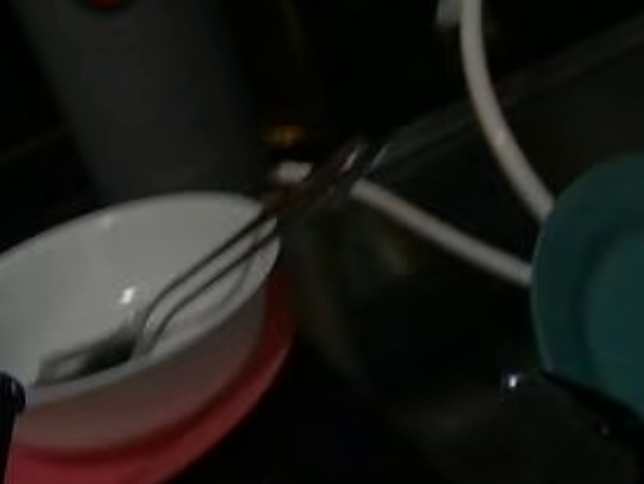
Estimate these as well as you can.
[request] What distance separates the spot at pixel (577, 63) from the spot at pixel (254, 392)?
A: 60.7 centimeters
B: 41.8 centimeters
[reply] B
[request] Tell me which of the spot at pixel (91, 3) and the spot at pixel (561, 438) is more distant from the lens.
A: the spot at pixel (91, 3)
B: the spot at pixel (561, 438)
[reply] A
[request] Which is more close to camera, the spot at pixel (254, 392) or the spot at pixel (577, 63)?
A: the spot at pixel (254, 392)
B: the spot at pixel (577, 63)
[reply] A
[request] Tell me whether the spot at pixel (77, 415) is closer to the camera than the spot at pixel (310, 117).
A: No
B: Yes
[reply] B
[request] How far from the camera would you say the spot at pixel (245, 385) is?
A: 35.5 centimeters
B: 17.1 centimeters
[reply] A
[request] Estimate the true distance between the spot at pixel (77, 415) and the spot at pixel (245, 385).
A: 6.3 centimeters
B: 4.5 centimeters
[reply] A
